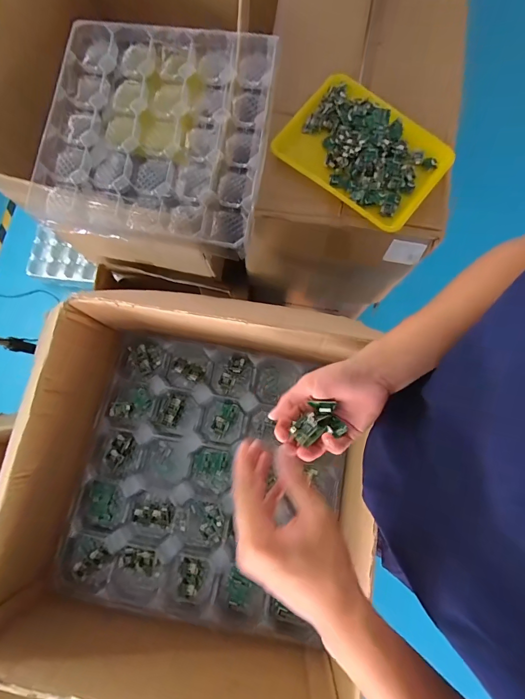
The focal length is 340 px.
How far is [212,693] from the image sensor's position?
398 millimetres

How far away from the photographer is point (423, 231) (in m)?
0.73

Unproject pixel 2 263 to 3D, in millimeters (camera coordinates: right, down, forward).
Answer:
(-1130, -372, 1495)

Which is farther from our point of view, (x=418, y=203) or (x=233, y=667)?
(x=418, y=203)

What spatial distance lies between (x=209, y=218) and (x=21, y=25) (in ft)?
2.70

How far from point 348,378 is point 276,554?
193 millimetres

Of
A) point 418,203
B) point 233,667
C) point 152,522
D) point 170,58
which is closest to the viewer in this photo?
point 233,667

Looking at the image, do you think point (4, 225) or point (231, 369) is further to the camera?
point (4, 225)

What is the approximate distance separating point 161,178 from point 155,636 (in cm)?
73.5

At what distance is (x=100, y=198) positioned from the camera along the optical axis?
641 millimetres

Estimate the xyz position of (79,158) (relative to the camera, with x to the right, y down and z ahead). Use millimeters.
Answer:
(-344, -359, 645)

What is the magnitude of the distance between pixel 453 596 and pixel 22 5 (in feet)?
4.50

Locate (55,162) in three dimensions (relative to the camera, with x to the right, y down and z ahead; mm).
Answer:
(-383, -348, 637)

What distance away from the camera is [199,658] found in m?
0.44

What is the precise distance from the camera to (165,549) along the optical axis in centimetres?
52.0

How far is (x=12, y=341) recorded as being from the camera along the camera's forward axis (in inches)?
40.22

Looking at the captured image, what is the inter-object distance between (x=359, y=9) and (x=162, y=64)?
1.776 feet

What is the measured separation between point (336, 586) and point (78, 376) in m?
0.43

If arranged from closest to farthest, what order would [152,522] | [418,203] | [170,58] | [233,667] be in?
[233,667] → [152,522] → [170,58] → [418,203]

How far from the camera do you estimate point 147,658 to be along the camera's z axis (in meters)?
0.43

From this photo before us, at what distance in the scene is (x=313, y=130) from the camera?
0.75m

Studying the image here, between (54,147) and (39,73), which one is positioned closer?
(54,147)

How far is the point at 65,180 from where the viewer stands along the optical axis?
0.63 m
